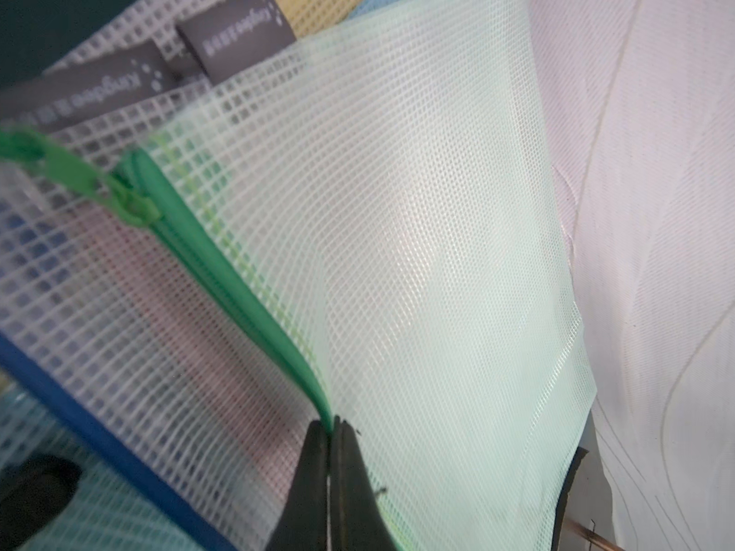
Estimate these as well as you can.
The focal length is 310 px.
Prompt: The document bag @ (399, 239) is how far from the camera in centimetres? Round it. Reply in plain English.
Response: The range from the camera to the document bag @ (399, 239) is 12 centimetres.

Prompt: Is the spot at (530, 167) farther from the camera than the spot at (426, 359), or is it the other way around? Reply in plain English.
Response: Between the spot at (530, 167) and the spot at (426, 359), the more distant from the lens is the spot at (530, 167).

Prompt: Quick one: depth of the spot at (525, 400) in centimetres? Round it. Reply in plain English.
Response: In this image, the depth of the spot at (525, 400) is roughly 21 centimetres.

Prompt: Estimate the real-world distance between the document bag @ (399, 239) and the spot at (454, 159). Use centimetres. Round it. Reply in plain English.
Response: The document bag @ (399, 239) and the spot at (454, 159) sit about 5 centimetres from each other.

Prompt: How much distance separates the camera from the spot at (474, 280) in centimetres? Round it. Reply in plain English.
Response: In camera coordinates, the spot at (474, 280) has a depth of 16 centimetres.

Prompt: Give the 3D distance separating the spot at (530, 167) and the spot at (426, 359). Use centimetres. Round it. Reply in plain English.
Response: Straight-line distance, the spot at (530, 167) to the spot at (426, 359): 15 centimetres.

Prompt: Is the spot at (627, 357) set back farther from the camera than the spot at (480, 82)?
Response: yes

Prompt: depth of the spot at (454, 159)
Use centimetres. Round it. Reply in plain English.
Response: The spot at (454, 159) appears at a camera distance of 14 centimetres.

